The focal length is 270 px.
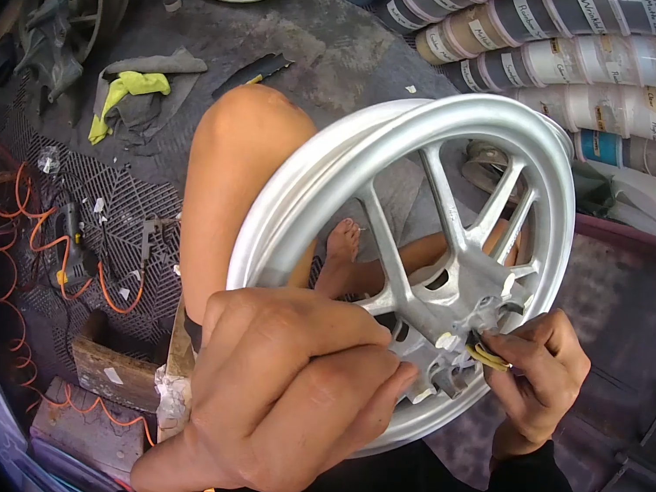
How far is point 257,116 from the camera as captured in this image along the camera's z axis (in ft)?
0.51

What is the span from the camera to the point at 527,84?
1.645 feet

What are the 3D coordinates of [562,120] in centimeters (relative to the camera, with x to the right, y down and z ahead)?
(68.6, -36.9, 49.1)

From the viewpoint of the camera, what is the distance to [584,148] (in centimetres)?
53.6

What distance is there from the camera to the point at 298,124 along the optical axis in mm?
175

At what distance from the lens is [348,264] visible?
72.5 centimetres

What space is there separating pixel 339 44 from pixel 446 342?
75.2cm

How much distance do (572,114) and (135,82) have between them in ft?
3.57

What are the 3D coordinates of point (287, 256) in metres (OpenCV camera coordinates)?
(-0.018, 0.005, 0.115)

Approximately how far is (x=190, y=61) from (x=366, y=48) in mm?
475

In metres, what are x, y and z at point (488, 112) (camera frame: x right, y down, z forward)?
(0.090, -0.076, 0.119)

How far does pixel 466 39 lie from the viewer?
1.620 feet

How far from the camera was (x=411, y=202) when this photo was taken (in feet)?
2.50

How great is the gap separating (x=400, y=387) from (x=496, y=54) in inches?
33.97

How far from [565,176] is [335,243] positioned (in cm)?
57.3

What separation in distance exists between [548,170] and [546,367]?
0.17 m

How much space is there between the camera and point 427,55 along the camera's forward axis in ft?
2.14

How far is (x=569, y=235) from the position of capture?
0.22 metres
